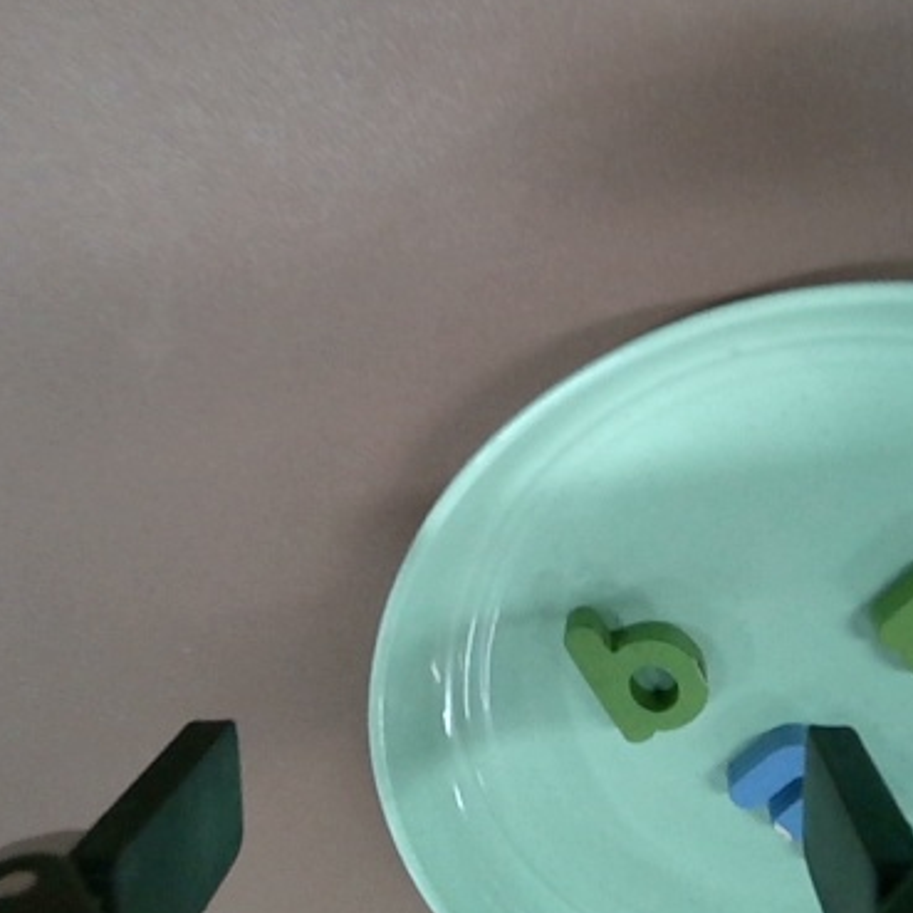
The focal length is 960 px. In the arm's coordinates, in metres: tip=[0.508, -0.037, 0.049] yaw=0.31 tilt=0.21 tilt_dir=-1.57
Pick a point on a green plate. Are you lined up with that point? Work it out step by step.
Green plate: pixel (736, 478)
Where the gripper would land: (551, 625)
Offset right in the picture ~ 0.040 m
Offset up in the picture ~ 0.036 m
Picture right, in the arm's axes = (cos(yaw), sin(yaw)) = (cos(0.31), sin(0.31)) = (0.952, 0.305)
Picture up, in the arm's axes = (-sin(yaw), cos(yaw)) = (-0.305, 0.952)
Move = offset right * picture right + offset up * picture up = 0.040 * (0.952, 0.305) + 0.036 * (-0.305, 0.952) = (0.027, 0.046) m
Target = tip + move = (0.508, -0.037) + (0.027, 0.046) = (0.535, 0.009) m
Length of the move = sqrt(0.027**2 + 0.046**2) = 0.053 m
Lined up (within 0.02 m)? 0.053 >= 0.02, so no
